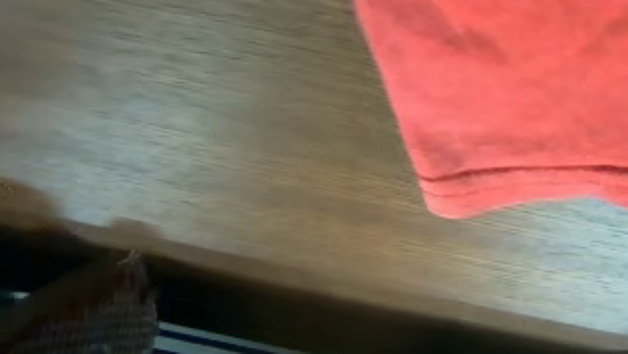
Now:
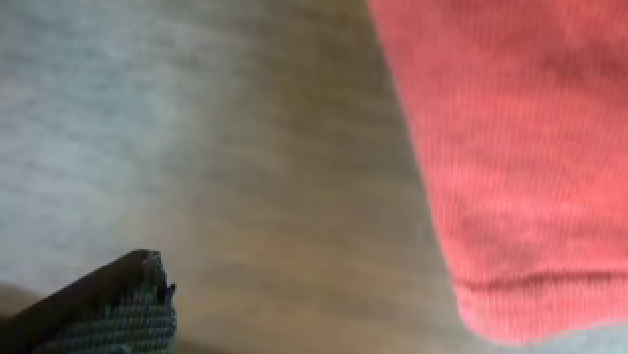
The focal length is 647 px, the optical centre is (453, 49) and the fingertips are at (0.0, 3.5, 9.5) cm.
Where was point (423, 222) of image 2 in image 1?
[400, 142]
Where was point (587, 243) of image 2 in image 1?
[492, 148]
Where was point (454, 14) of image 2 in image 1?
[399, 20]
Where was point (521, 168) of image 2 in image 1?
[447, 101]
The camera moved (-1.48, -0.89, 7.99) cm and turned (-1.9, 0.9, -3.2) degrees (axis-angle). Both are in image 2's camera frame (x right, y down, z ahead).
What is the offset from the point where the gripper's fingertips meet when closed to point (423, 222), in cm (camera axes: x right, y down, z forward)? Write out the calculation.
Same point in image 1: (400, 142)
Lens distortion: small
With the camera's turn undone = (400, 142) rotated by (1.9, -0.9, 3.2) degrees = (385, 117)
Parallax in y = 117 - 222 = -105 px
Pixels from centre = 117 - 49 = 68 px
Depth = (focal length * move down - pixels from centre * move ahead) / parallax = (647 * (-0.89) - 68 * 7.99) / (-105) = (-575.83 - 543.32) / (-105) = -1119.15 / (-105) = 10.7 cm
Right of the camera = (x - centre x) * depth / focal length = (423 - 453) * 10.7 / 647 = -0.5 cm
Down from the camera = (y - centre y) * depth / focal length = (222 - 49) * 10.7 / 647 = 2.9 cm
Offset = (right, down, depth) - fingertips = (-0.5, 2.9, 10.7) - (0.0, 3.5, 9.5) = (-0.5, -0.6, 1.2) cm
Between the fingers? maybe
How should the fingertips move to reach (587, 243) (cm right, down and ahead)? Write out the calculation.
Same point in image 1: (492, 148)
Lens distortion: small
With the camera's turn undone = (492, 148) rotated by (1.9, -0.9, 3.2) degrees = (477, 128)
Parallax in y = 128 - 243 = -115 px
Pixels from centre = 128 - 49 = 79 px
Depth = (focal length * move down - pixels from centre * move ahead) / parallax = (647 * (-0.89) - 79 * 7.99) / (-115) = (-575.83 - 631.21) / (-115) = -1207.04 / (-115) = 10.5 cm
Right of the camera = (x - centre x) * depth / focal length = (587 - 453) * 10.5 / 647 = 2.2 cm
Down from the camera = (y - centre y) * depth / focal length = (243 - 49) * 10.5 / 647 = 3.1 cm
Offset = (right, down, depth) - fingertips = (2.2, 3.1, 10.5) - (0.0, 3.5, 9.5) = (2.2, -0.4, 1.0) cm
Between the fingers? maybe
